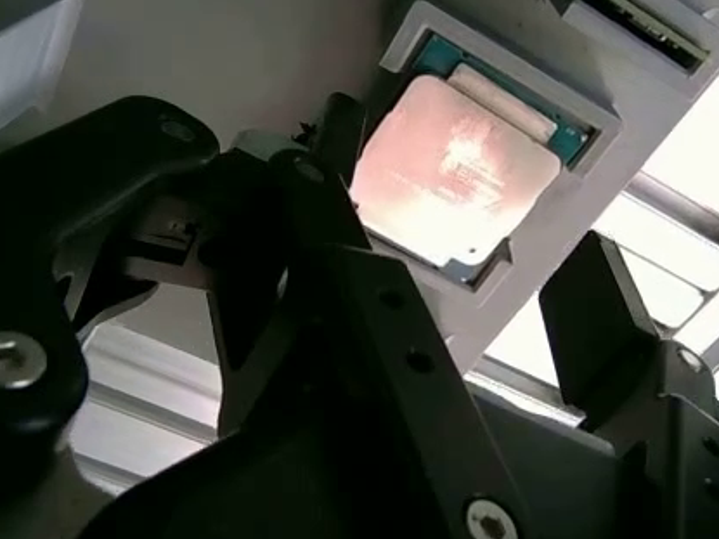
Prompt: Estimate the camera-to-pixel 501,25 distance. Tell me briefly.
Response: Roughly 6.2 in.

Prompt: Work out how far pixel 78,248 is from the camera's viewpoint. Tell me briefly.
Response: I'd estimate 3.4 in.

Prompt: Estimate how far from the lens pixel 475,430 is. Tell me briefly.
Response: The depth is 2.9 in.

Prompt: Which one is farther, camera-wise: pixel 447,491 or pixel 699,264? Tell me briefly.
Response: The more distant is pixel 699,264.

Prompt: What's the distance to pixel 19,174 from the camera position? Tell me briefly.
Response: It's roughly 3.4 in from the lens.

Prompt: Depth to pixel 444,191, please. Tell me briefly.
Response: It's about 6.6 in away.

